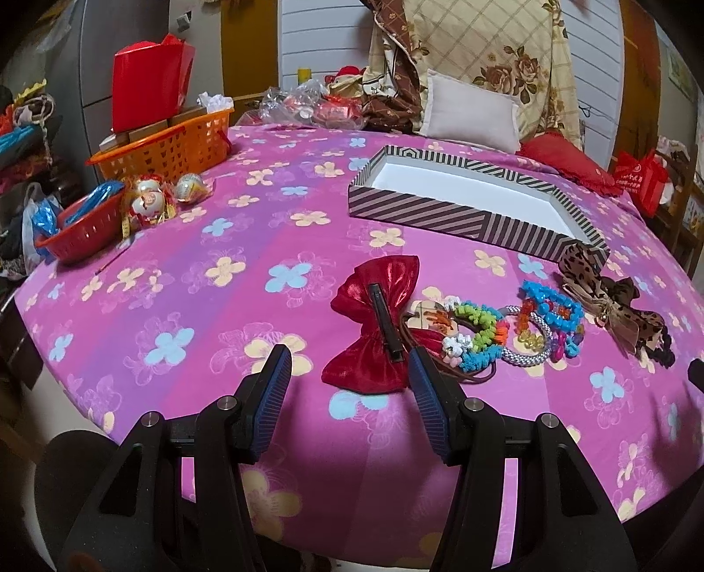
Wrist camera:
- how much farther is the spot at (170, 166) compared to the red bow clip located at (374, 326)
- 0.194 m
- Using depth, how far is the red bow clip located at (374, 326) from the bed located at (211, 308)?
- 0.126 m
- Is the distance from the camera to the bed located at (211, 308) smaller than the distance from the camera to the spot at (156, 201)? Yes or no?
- yes
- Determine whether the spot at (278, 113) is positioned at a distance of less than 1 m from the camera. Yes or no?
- yes
